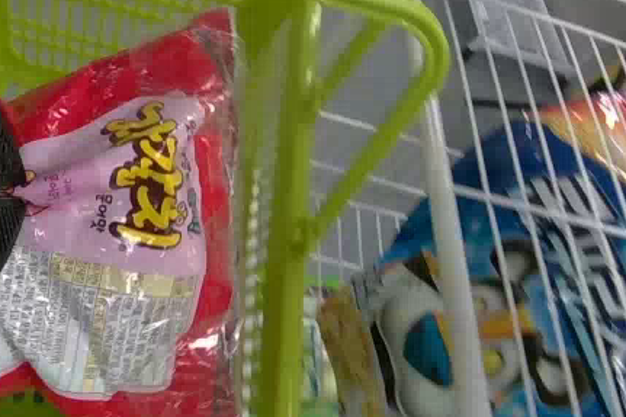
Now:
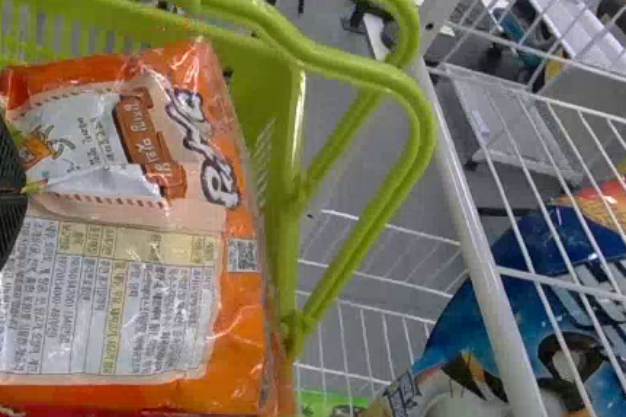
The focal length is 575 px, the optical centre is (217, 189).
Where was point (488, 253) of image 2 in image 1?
[445, 174]
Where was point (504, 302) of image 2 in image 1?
[452, 220]
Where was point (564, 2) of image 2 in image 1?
out of view
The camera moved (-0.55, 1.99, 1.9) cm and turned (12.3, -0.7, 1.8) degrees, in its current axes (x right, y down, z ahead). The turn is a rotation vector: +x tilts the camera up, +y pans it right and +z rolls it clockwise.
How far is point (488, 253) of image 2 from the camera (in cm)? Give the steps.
In image 1: (445, 174)
Lens distortion: small
Without the rotation = (445, 174) rotated by (-12.3, 0.7, -1.8) degrees = (458, 291)
Disparity in y = 291 − 253 = 38 px
Pixels from centre = 291 − 189 = 102 px
Depth = (focal length × move down − pixels from centre × move ahead) / disparity = (575 × 1.99 − 102 × 1.9) / 38 = (1144.25 − 193.8) / 38 = 950.45 / 38 = 25.0 cm
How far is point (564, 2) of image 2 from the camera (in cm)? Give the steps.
In image 1: out of view, so can't triangulate
Depth by eye ≈ 199.4 cm
